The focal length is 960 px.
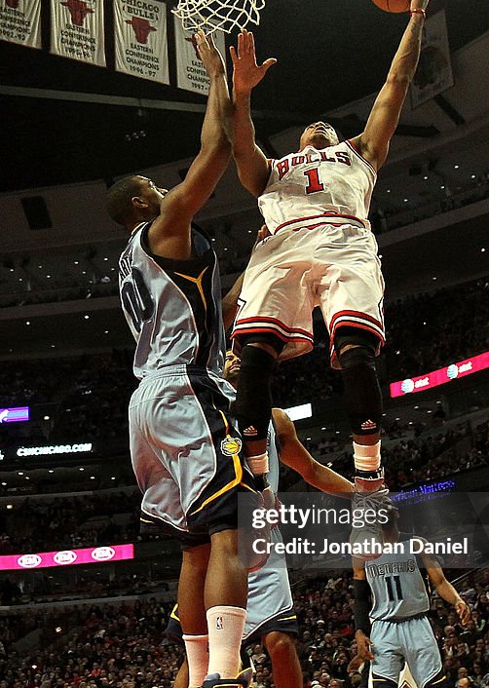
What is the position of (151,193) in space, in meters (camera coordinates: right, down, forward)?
(-0.51, -0.83, 5.34)

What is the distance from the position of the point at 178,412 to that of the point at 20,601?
35661mm

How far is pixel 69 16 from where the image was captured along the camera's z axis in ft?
53.1

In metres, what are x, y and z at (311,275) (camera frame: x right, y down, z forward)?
(0.35, -0.36, 5.06)

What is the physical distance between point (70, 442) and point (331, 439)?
10.8 metres

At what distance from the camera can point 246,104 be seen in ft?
16.1

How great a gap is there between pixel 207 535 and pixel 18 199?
35.6 metres

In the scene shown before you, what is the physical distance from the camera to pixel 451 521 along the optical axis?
20757 mm

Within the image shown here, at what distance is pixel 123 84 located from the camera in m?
30.6

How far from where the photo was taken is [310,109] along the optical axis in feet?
107

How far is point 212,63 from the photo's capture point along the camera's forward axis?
16.4 feet

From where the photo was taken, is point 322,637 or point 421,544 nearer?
point 421,544

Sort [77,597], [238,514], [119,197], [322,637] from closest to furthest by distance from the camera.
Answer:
[238,514]
[119,197]
[322,637]
[77,597]

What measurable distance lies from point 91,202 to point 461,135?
1468cm

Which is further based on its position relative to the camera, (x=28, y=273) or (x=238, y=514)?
(x=28, y=273)

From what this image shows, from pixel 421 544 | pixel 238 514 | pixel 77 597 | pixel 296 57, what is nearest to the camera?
pixel 238 514

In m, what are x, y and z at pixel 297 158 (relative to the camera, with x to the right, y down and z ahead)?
(0.30, -1.04, 5.44)

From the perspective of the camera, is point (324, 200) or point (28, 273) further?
point (28, 273)

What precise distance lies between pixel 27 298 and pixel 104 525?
31.9ft

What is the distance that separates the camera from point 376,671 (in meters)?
9.29

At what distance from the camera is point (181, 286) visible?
16.3ft

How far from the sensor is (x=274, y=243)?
5166 millimetres

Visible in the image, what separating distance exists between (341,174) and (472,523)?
19983mm
